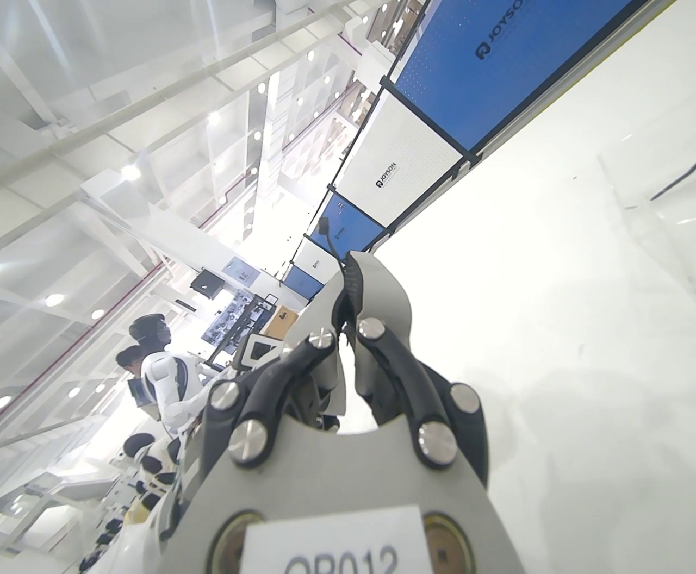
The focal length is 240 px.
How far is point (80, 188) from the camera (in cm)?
276.9
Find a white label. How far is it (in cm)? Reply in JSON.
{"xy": [385, 541], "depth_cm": 4.5}
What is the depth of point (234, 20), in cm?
349.7
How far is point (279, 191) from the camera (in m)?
5.477
